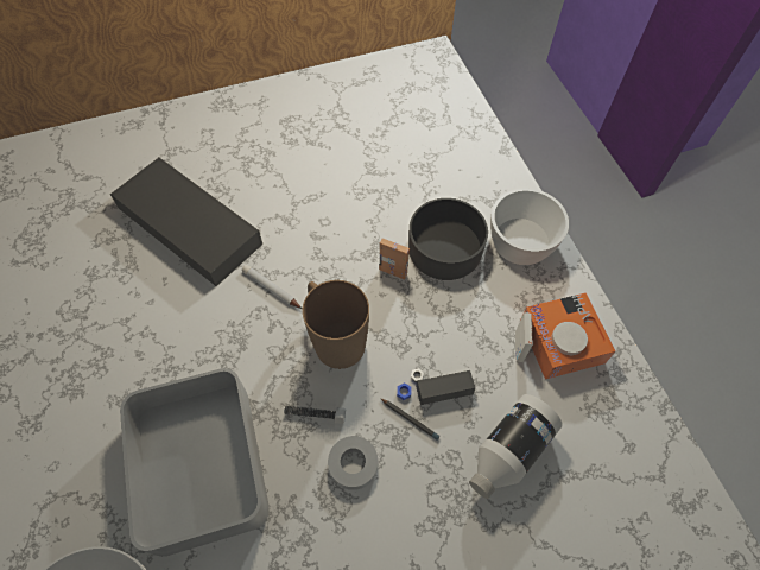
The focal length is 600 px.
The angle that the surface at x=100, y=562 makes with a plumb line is 29°.
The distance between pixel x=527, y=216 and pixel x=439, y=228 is 143 mm.
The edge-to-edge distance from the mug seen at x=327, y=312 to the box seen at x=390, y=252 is 97 mm.
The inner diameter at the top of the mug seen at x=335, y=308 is 82 mm.
